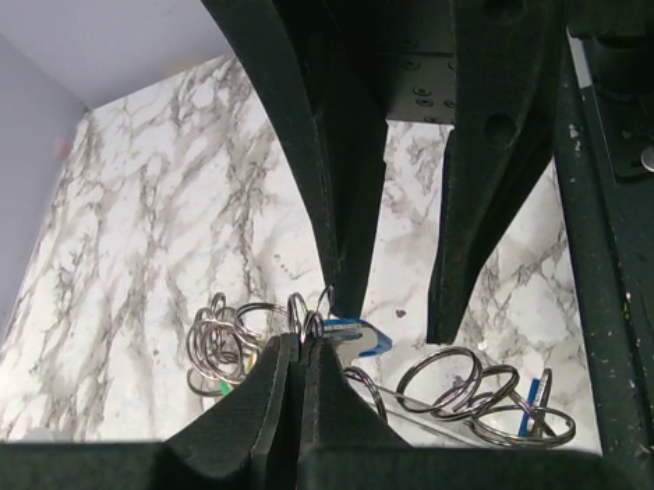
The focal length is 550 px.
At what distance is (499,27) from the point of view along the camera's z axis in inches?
4.52

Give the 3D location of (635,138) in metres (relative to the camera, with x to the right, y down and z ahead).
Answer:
(0.247, -0.085, 0.441)

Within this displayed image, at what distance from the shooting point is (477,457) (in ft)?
0.110

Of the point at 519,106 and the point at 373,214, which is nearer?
the point at 519,106

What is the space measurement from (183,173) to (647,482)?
1.953ft

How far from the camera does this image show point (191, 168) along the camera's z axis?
0.709 metres

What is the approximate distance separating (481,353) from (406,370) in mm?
61

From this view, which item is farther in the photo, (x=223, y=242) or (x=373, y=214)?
(x=223, y=242)

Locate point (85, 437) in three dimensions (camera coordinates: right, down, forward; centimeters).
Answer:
(-25.5, 20.3, 56.3)

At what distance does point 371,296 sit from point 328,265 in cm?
30.9

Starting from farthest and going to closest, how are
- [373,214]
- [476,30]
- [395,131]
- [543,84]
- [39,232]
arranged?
1. [39,232]
2. [395,131]
3. [373,214]
4. [543,84]
5. [476,30]

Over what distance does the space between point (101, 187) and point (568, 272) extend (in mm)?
642

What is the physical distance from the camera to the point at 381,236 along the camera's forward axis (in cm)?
51.6

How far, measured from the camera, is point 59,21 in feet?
2.676

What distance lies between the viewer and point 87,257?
0.722 m

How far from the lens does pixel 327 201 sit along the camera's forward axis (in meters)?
0.170

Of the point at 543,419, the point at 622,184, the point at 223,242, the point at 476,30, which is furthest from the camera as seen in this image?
the point at 223,242

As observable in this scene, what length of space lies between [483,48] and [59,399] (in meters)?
0.638

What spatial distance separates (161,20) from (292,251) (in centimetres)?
46.0

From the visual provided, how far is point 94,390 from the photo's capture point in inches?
23.35

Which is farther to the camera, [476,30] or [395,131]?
[395,131]

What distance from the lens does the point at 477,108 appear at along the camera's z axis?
0.134 metres

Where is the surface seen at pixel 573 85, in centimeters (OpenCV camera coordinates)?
(22.7, -14.6, 51.1)
